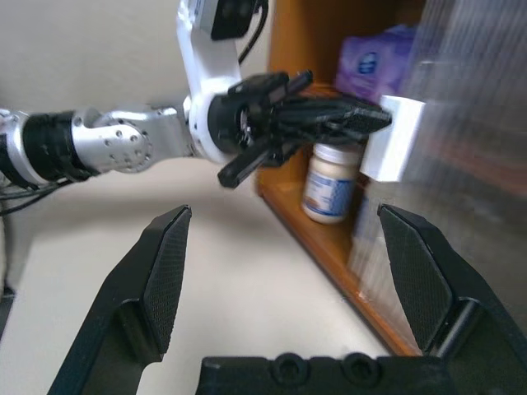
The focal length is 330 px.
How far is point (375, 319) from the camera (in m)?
0.277
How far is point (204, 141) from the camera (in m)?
0.246
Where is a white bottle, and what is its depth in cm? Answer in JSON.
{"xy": [329, 183], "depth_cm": 35.8}
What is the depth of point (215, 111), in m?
0.235
